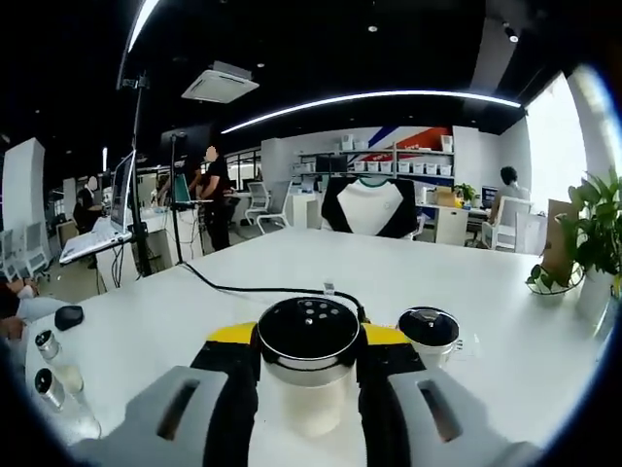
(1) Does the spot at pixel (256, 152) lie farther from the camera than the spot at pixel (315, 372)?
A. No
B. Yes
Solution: B
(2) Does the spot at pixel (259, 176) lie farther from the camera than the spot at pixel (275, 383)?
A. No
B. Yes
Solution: B
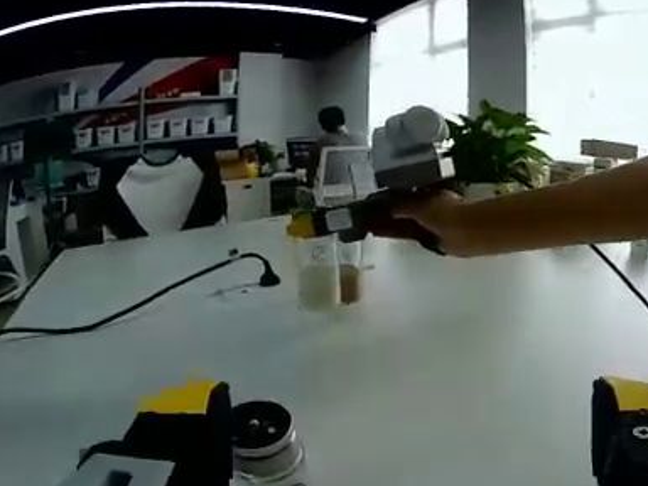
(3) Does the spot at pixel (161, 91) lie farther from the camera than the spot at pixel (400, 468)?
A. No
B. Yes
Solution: B
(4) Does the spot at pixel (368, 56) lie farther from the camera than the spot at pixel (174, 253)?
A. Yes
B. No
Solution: A
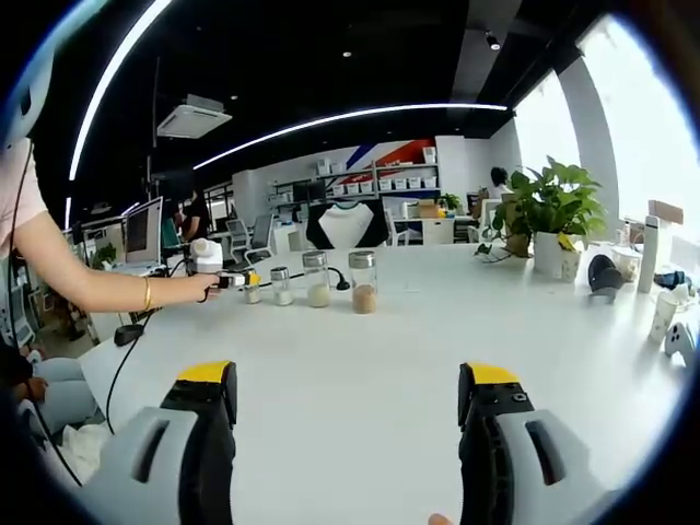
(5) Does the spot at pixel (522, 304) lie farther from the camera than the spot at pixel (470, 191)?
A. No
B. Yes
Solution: A
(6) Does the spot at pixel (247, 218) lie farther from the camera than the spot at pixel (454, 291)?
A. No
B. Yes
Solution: B
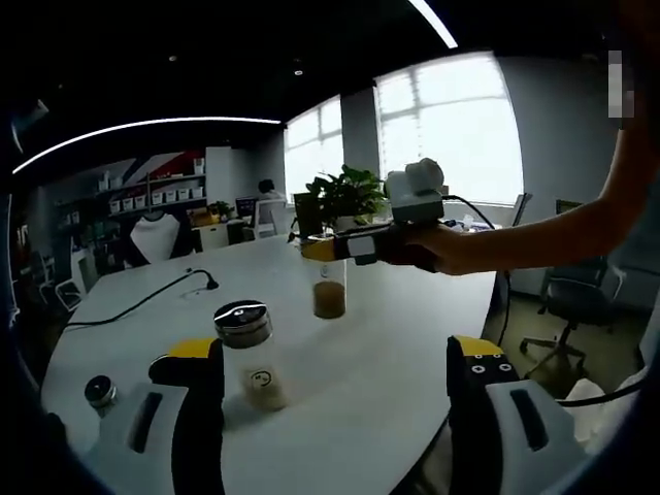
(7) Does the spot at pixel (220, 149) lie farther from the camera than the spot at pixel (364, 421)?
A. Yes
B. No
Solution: A
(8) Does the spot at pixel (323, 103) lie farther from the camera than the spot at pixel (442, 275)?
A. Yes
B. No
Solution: A
